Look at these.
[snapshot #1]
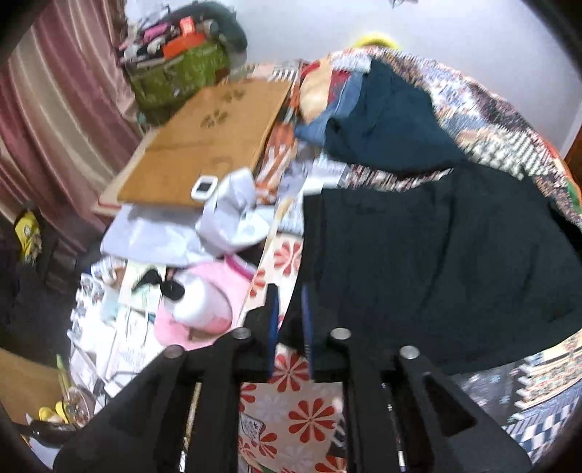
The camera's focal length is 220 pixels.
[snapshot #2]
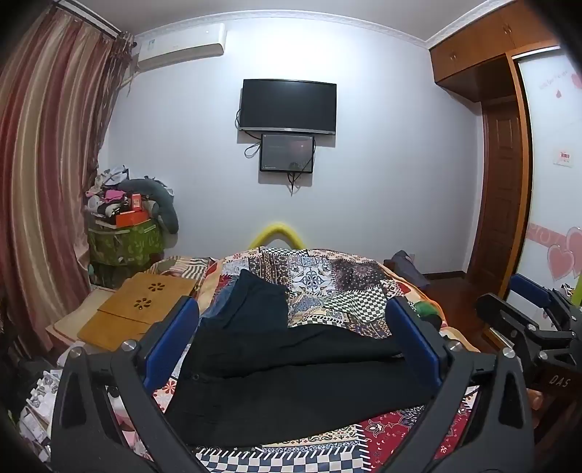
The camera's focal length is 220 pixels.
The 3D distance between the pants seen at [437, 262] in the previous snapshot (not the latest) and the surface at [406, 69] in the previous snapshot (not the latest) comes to 64.8 centimetres.
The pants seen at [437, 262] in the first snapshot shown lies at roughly 17.8 centimetres from the camera.
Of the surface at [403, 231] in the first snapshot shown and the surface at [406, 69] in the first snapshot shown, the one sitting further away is the surface at [406, 69] in the first snapshot shown.
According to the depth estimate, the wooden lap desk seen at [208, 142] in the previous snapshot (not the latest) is 43.7 centimetres from the camera.
